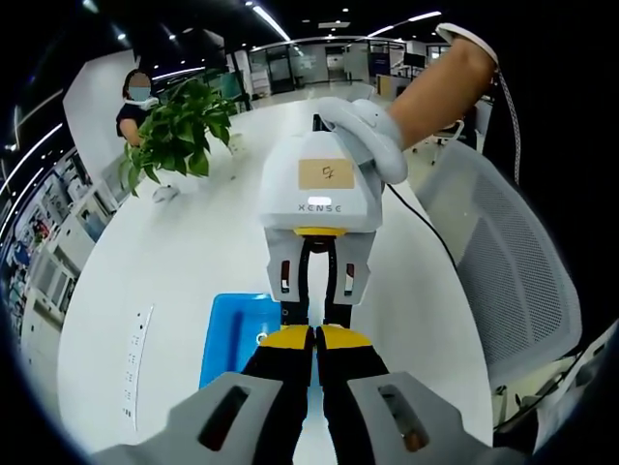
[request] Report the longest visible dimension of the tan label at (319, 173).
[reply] Roughly 2.5 cm at its longest.
